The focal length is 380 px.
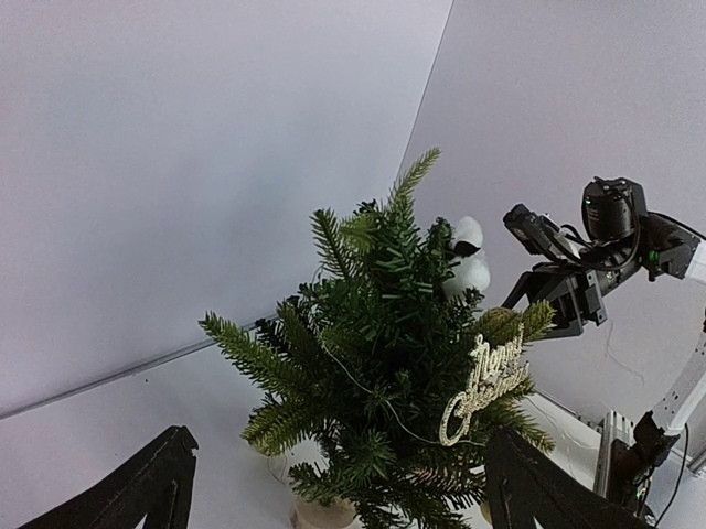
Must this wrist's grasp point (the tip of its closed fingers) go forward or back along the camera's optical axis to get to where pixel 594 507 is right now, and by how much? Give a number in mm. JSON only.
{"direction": "back", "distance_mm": 43}

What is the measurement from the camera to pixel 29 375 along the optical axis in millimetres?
375

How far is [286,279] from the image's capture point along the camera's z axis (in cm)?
76.6

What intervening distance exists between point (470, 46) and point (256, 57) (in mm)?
527

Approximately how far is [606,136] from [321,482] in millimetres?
774

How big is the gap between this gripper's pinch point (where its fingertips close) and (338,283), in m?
0.127

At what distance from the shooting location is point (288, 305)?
0.260 meters

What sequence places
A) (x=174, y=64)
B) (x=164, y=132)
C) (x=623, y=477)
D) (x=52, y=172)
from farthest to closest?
(x=623, y=477), (x=164, y=132), (x=174, y=64), (x=52, y=172)

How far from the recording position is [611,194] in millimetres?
326

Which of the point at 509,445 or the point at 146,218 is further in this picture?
the point at 146,218

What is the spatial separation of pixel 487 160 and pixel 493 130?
6.9cm

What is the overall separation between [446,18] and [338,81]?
38.6 centimetres

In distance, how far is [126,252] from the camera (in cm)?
44.5

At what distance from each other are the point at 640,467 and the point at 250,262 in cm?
84.1

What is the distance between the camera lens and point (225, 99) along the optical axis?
1.493 feet

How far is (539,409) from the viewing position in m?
0.687

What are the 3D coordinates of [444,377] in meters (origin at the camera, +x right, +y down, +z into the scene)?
(0.057, 0.068, 0.202)

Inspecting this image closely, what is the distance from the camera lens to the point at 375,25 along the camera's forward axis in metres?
0.592

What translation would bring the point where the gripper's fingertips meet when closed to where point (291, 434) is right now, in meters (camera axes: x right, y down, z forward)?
(-0.031, 0.054, 0.116)

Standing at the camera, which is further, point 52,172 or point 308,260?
point 308,260

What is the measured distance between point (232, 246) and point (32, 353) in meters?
0.358

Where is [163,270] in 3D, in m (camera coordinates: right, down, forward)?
(-0.263, 0.018, 0.509)

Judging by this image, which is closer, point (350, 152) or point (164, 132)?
point (164, 132)

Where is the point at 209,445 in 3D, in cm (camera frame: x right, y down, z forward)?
(-18.2, 25.5, 44.5)

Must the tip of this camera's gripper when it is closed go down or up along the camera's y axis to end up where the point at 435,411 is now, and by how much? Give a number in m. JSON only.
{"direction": "down", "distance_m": 0.036}

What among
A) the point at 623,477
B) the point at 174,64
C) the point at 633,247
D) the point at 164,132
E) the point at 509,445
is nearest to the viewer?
the point at 509,445

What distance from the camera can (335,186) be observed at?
0.746 m
